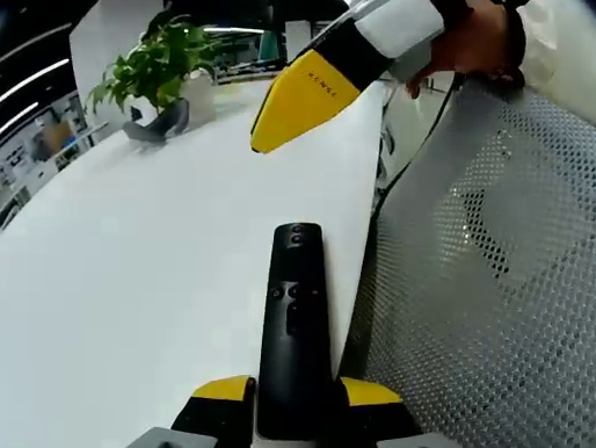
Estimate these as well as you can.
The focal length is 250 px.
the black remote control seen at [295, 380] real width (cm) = 3.6
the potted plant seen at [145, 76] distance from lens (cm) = 38.8
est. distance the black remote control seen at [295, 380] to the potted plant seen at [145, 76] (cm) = 68.3
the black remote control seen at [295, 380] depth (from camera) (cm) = 10.7
